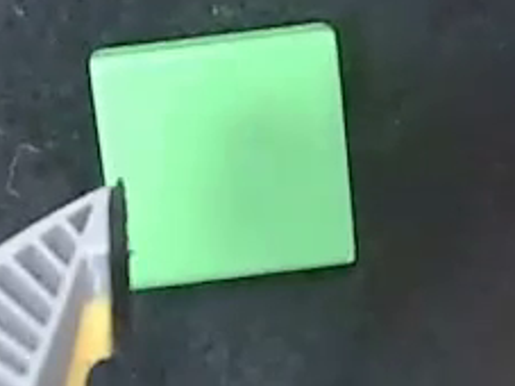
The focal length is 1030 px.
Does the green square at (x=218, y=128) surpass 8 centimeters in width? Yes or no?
no

